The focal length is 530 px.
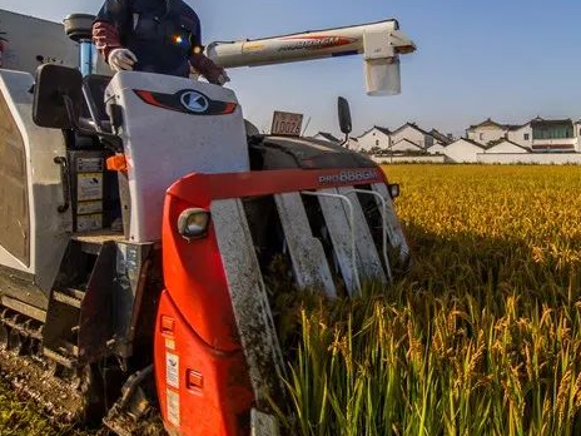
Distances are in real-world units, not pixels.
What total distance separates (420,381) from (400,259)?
173 centimetres

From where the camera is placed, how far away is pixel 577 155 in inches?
1914

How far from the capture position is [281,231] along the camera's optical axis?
10.5 feet

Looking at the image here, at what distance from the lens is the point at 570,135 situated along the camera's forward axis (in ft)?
232

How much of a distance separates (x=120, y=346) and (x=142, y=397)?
0.28m

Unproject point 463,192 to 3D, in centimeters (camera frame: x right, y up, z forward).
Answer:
(413, 61, 1208)

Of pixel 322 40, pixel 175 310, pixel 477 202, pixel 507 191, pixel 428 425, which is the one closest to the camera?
pixel 428 425

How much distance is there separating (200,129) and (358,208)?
111 cm

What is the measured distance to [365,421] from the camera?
7.59 ft

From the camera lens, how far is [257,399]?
95.1 inches

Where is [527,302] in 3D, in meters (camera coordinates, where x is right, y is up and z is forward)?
(1.26, -0.44, 2.72)

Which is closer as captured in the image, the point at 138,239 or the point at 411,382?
the point at 411,382

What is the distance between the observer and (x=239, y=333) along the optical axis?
2.46 m

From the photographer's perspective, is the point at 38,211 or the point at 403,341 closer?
the point at 403,341

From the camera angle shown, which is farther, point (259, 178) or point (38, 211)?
point (38, 211)

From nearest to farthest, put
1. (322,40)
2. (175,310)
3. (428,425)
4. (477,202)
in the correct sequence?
(428,425)
(175,310)
(322,40)
(477,202)

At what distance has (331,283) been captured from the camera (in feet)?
9.74

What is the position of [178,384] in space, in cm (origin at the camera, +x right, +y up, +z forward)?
(-46, -70, 254)

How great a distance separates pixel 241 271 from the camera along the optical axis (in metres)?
2.57

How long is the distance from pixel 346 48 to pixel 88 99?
2.13m

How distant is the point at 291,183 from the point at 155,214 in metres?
0.73

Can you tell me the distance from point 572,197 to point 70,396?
958cm

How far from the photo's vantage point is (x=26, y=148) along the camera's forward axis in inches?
136
